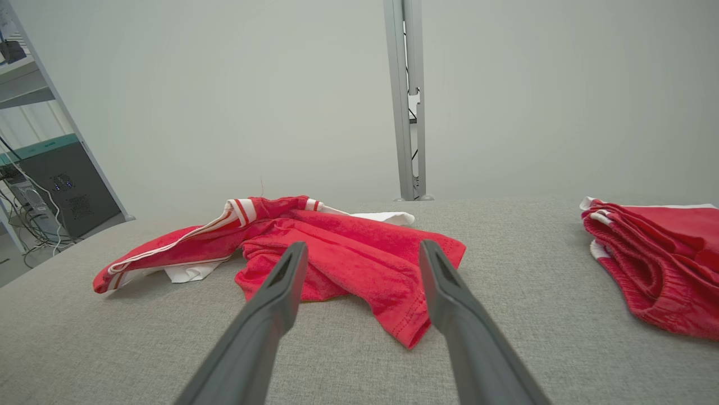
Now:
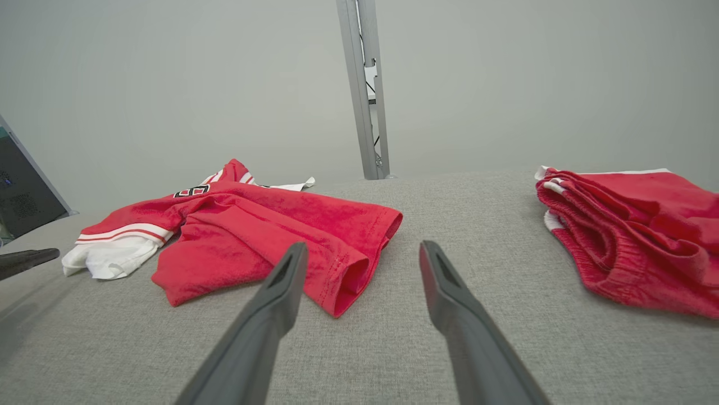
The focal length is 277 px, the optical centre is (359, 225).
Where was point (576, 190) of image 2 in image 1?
[622, 222]
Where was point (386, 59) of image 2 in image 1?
[429, 88]
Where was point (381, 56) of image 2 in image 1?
[424, 84]
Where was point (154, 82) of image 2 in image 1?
[215, 104]
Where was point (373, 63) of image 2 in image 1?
[416, 91]
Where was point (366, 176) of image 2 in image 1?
[403, 196]
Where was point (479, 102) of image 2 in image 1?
[519, 129]
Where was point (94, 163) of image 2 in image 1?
[154, 173]
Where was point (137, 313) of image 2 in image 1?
[217, 310]
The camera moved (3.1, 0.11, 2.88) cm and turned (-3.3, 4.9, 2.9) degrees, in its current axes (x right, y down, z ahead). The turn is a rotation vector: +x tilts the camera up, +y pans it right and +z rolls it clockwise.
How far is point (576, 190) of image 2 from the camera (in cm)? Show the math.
Match in image 1: (622, 222)
Lens distortion: too large to triangulate
Depth ≈ 20.5 cm
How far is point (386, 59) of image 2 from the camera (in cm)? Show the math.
Match in image 1: (429, 88)
Lens distortion: small
Without the rotation = (429, 88) rotated by (3.3, -4.9, -2.9) degrees = (399, 67)
Shift in x = 399 − 386 = 13 px
Pixels from centre = 399 − 359 = 40 px
Depth = (focal length × move right − pixels from centre × move ahead) / shift = (277 × 3.1 − 40 × 2.88) / 13 = (858.7 − 115.2) / 13 = 743.5 / 13 = 57.2 cm
